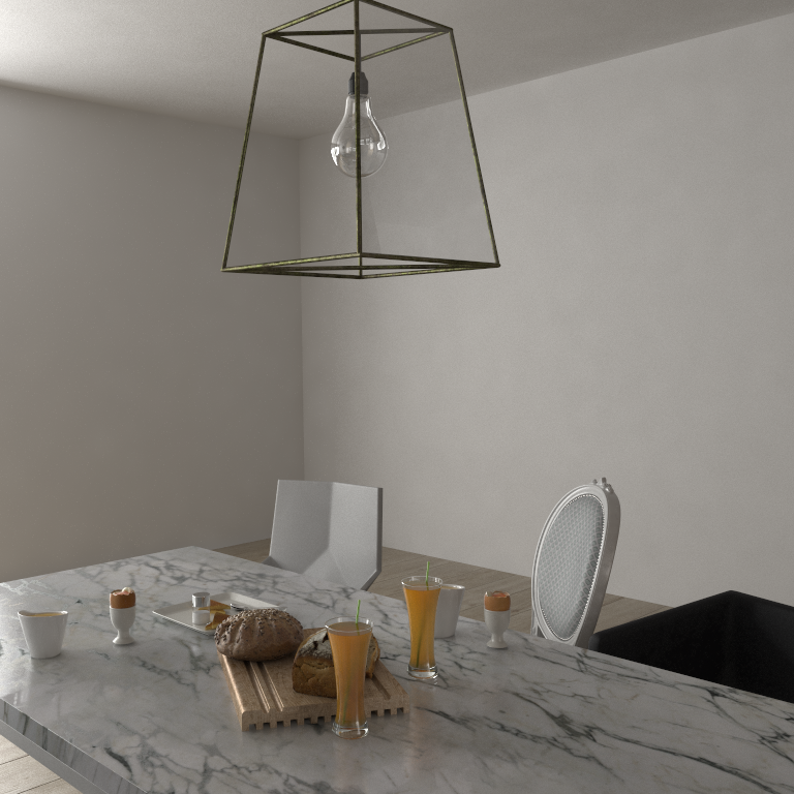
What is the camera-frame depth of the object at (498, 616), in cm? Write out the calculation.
Edges: (497, 590), (497, 648)
Physical size parallel to the image plane ≈ 10.8 cm
Apparent size = 648 - 590 = 58 px
Focal length ≈ 920 px
Depth = focal length * physical size / apparent size = 920 * 10.8 / 58 = 171.3 cm
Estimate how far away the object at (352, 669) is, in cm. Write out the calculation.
Edges: (358, 600), (367, 733)
Physical size parallel to the image plane ≈ 19.5 cm
Apparent size = sqrt((367 - 358)^2 + (733 - 600)^2) = 133 px
Depth = focal length * physical size / apparent size = 920 * 19.5 / 133 = 134.9 cm
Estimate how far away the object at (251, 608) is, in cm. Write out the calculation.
Edges: (231, 607), (286, 609)
Physical size parallel to the image plane ≈ 11.7 cm
Apparent size = sqrt((286 - 231)^2 + (609 - 607)^2) = 55 px
Depth = focal length * physical size / apparent size = 920 * 11.7 / 55 = 195.7 cm
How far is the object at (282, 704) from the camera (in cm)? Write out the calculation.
Edges: (228, 691), (409, 700)
Physical size parallel to the image plane ≈ 30.7 cm
Apparent size = sqrt((409 - 228)^2 + (700 - 691)^2) = 181 px
Depth = focal length * physical size / apparent size = 920 * 30.7 / 181 = 156.0 cm
